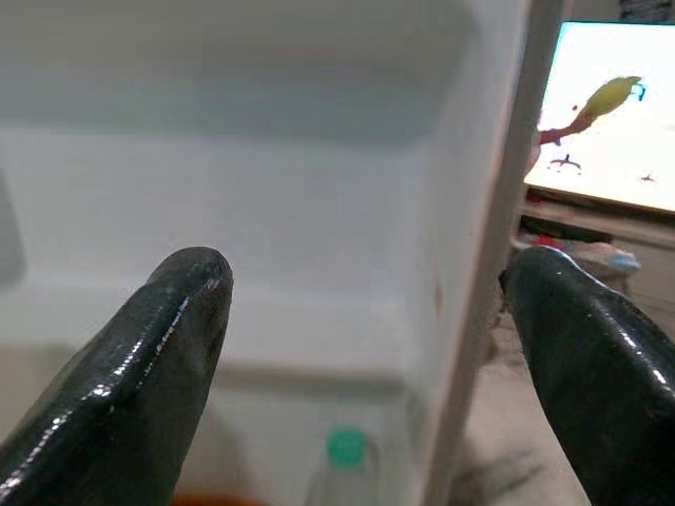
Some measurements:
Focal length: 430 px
How much farther into the scene does the surface at (451, 304) lie than the surface at (522, 70) in mm?

57

What depth would a depth sensor at the camera report for the surface at (327, 273) in mm?

293

Check whether the distance from the camera to the surface at (493, 248) is below 300 mm.

Yes.

please estimate depth for the surface at (440, 331)
Use mm.

242

